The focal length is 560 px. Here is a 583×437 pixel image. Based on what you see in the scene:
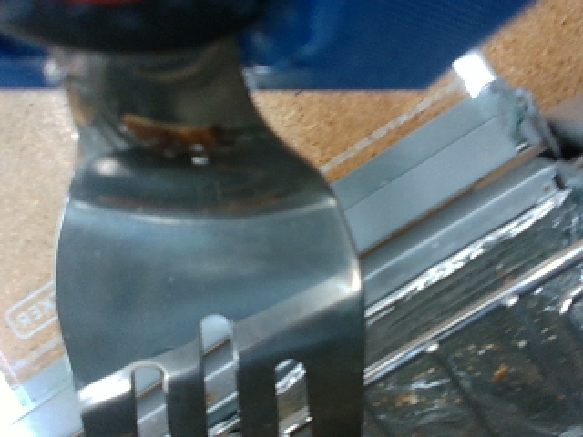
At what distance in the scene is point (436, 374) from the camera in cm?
18.3

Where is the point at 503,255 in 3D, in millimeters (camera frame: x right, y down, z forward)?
(58, 11, 161)

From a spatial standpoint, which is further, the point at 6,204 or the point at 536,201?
the point at 6,204

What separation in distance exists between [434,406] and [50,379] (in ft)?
0.417

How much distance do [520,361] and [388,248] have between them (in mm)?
63

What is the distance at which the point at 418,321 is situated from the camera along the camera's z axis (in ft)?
0.533

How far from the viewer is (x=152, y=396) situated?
17.3 centimetres

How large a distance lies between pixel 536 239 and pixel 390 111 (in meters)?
0.092

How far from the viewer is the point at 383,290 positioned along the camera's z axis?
6.30 inches

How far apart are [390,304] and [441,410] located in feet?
0.169

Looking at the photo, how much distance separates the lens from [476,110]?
16.8 cm

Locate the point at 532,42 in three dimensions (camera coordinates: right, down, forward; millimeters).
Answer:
(96, -71, 231)

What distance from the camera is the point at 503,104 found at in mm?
166

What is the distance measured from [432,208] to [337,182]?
0.029 m

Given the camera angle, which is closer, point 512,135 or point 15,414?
point 512,135

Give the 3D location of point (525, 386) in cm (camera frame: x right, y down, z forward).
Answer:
(7.5, 5.7, 18.7)

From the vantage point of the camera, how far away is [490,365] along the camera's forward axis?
18.4 cm

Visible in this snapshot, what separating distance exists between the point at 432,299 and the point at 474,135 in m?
0.050

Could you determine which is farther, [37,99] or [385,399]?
[37,99]

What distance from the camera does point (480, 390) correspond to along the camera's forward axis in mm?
186

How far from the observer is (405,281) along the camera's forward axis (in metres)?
0.159

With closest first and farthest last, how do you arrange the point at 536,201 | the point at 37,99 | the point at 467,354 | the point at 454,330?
the point at 454,330 < the point at 536,201 < the point at 467,354 < the point at 37,99

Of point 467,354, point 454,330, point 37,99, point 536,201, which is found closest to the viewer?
point 454,330
